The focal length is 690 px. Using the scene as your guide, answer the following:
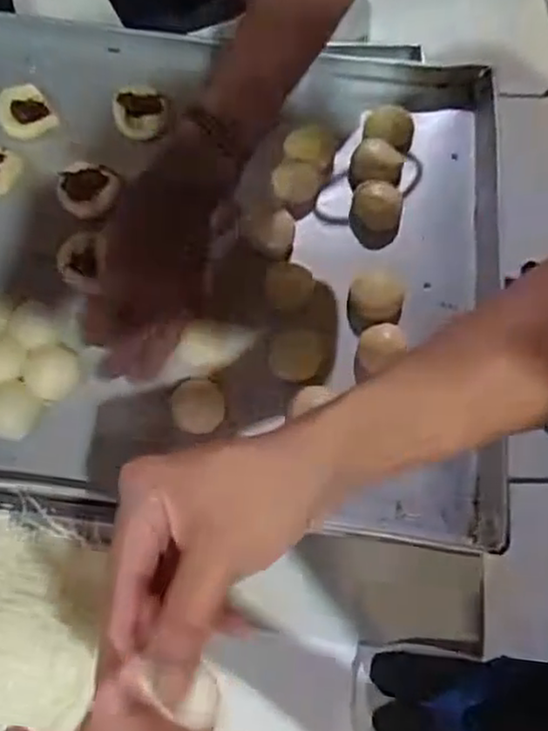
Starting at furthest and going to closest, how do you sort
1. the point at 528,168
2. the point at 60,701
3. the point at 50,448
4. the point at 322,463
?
the point at 528,168 → the point at 50,448 → the point at 60,701 → the point at 322,463

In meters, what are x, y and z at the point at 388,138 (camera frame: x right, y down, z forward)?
(0.100, -0.205, 0.647)

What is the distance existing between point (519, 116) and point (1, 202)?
51.7cm

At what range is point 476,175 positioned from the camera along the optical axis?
64.2 cm

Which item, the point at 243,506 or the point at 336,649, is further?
the point at 336,649

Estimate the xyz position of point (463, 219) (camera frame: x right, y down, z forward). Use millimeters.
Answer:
(162, -126, 626)

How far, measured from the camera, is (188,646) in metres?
0.265

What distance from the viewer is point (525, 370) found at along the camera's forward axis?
13.40 inches

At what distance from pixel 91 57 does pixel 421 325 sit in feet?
1.316

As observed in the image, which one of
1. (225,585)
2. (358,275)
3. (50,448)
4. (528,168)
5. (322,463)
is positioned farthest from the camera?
(528,168)

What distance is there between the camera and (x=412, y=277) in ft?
1.991

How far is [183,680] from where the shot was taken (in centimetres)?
25.9

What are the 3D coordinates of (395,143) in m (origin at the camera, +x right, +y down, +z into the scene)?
(0.108, -0.201, 0.651)

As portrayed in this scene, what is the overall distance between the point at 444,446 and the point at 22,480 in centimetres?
31.0

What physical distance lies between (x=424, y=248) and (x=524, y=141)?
0.205 m

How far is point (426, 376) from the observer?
0.334 m

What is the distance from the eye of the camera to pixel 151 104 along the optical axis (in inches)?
24.75

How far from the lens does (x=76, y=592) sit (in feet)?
1.562

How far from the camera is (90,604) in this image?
0.477 metres

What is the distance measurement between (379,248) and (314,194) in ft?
0.249

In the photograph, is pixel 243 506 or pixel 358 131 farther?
pixel 358 131

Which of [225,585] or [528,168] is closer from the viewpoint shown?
[225,585]

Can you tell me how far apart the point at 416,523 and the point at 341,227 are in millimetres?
263
